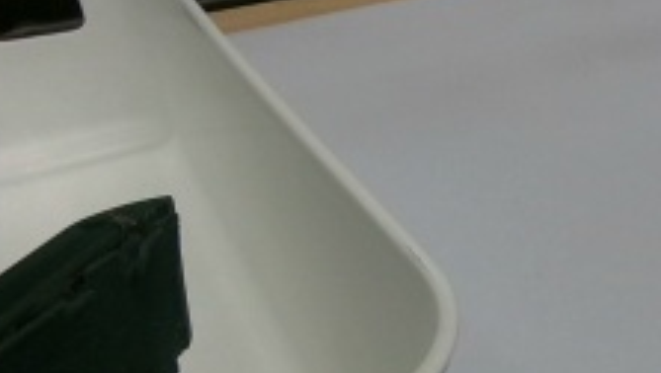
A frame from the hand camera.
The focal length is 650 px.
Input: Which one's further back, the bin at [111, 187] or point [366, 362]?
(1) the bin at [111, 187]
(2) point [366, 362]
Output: 1
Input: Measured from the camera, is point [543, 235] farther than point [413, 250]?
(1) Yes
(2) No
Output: 1
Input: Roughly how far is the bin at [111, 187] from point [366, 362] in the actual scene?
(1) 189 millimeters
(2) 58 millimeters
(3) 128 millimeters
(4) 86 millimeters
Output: 1
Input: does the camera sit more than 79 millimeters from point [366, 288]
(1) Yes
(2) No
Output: 1
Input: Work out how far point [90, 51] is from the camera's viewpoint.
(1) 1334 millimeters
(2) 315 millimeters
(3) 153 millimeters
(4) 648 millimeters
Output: 2
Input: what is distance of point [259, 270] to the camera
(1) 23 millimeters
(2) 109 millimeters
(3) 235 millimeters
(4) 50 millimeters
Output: 3
